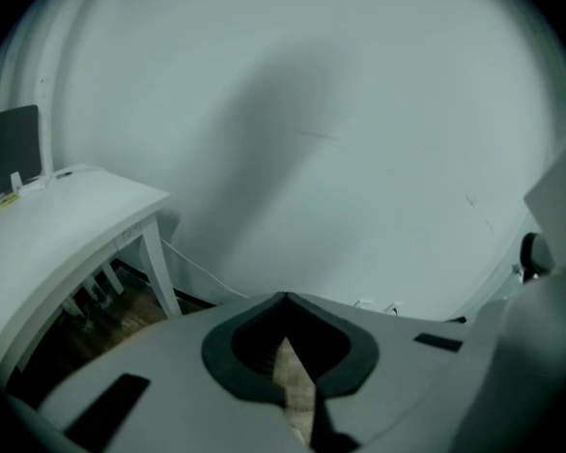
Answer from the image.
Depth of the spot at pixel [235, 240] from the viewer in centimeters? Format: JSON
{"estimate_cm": 49.3}

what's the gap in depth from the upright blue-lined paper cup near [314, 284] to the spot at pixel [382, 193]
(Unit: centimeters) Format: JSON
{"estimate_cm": null}

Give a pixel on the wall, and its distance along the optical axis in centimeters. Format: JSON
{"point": [363, 122], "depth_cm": 28.7}

